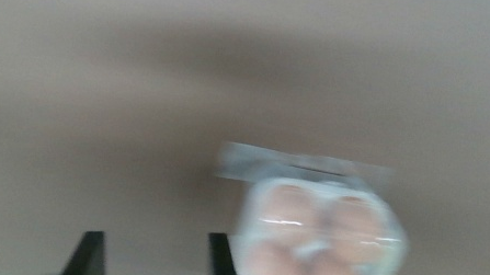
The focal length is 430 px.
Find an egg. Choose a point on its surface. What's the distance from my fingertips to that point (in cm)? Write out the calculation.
Where the fingertips would meet: at (155, 256), depth ≈ 16.4 cm
Egg: at (289, 208), depth ≈ 29.6 cm
Forward = object depth - fingertip depth = 29.6 - 16.4 = 13.2 cm
Right of the fingertips ≈ 8.6 cm
Down from the fingertips ≈ 1.7 cm
Straight-line distance = √(forward² + right² + down²) = √(13.2² + 8.6² + 1.7²) = 15.8 cm
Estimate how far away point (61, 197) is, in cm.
33.8
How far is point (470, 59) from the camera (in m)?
0.30
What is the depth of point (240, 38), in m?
0.30
